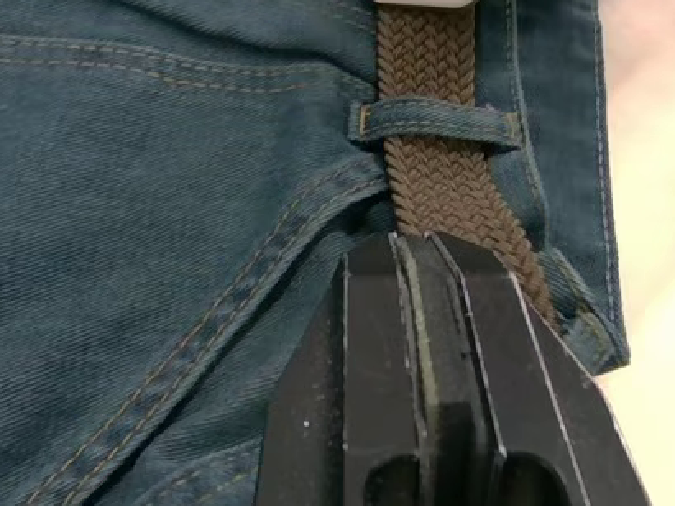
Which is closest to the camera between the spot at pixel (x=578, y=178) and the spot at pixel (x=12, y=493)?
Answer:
the spot at pixel (x=12, y=493)
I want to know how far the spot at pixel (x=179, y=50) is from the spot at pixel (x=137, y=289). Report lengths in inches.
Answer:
3 inches
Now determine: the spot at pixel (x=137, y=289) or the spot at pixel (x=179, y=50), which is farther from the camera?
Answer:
the spot at pixel (x=179, y=50)
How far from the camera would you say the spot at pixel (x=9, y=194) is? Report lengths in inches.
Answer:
7 inches
